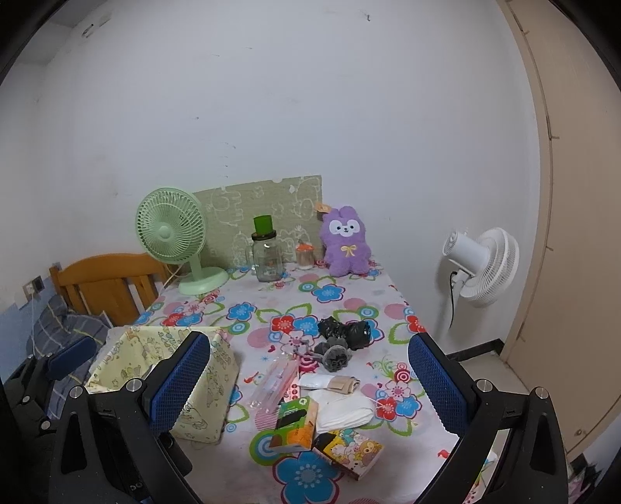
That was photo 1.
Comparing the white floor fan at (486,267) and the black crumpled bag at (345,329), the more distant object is the white floor fan.
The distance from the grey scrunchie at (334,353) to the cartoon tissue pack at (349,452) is 6 inches.
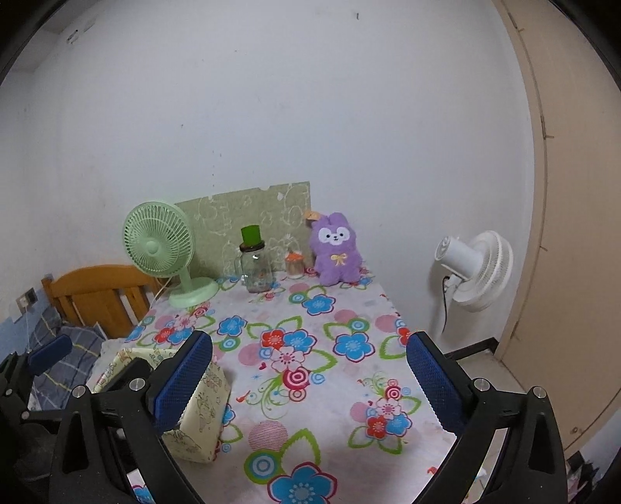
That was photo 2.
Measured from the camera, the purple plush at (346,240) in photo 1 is 27 inches away.
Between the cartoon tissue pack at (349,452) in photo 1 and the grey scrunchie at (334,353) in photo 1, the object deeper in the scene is the grey scrunchie.
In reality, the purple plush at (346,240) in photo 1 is 5 inches wide.
